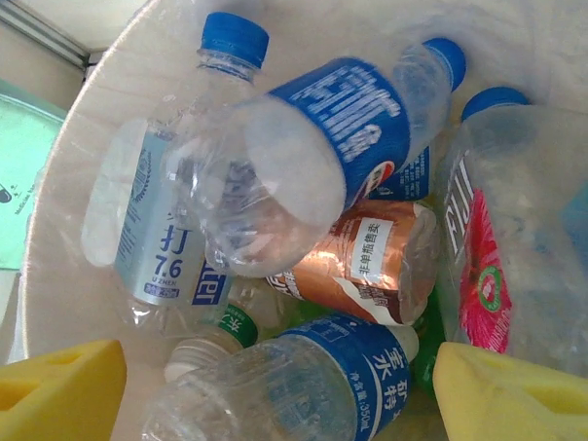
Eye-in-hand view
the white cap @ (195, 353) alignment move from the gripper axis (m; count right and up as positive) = (-0.04, -0.07)
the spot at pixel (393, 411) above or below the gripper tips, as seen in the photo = below
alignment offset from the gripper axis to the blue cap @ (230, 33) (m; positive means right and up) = (-0.02, +0.07)
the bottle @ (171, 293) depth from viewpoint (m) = 0.18
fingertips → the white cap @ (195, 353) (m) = 0.11
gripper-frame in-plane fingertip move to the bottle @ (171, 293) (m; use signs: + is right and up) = (-0.05, -0.04)
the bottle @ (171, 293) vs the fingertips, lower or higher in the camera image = higher
